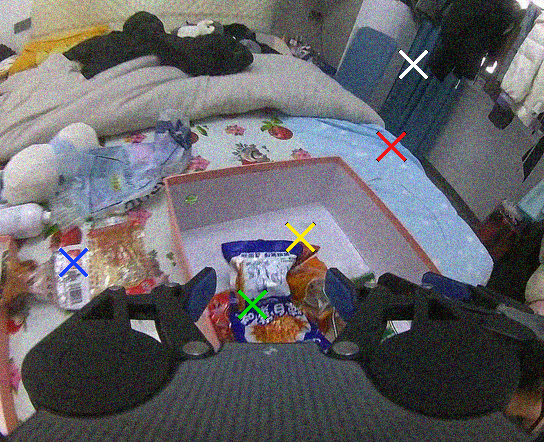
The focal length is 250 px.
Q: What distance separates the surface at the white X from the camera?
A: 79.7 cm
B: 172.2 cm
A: B
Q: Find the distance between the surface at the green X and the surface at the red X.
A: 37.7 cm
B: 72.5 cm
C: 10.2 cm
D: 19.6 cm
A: B
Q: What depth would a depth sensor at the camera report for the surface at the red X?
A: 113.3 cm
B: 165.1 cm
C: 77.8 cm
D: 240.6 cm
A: C
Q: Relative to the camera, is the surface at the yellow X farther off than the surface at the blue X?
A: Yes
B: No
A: A
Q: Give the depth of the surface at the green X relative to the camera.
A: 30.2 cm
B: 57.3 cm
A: A
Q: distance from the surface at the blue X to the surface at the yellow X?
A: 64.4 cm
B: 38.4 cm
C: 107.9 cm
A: B
